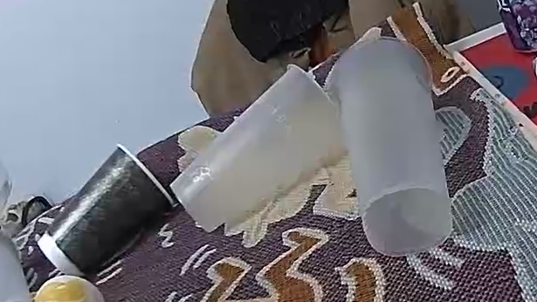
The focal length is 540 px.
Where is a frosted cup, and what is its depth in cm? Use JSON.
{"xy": [381, 82], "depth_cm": 40.4}
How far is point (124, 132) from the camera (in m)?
1.877
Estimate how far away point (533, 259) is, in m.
0.286
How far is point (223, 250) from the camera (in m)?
0.442
